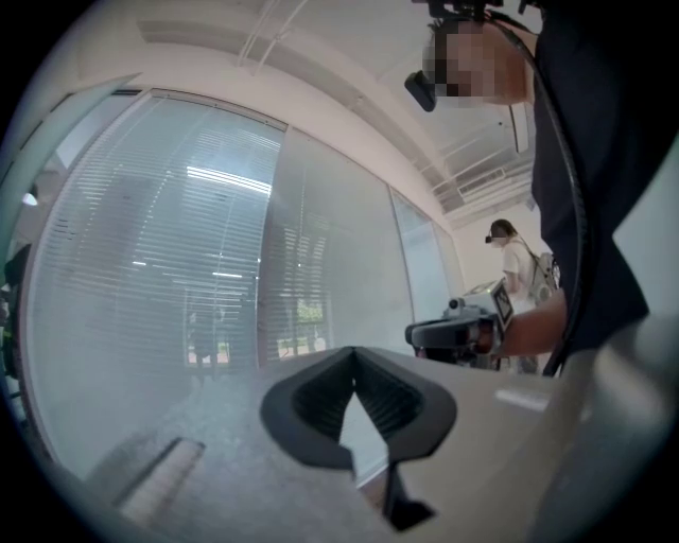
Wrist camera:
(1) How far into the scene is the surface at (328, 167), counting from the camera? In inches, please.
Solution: 36.7 in
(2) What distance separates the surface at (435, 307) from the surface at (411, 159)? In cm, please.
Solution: 228.0 cm
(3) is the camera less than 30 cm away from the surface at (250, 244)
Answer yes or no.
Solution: no
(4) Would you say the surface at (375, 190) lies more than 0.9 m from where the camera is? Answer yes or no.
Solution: yes
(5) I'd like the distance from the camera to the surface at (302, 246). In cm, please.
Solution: 68.4 cm
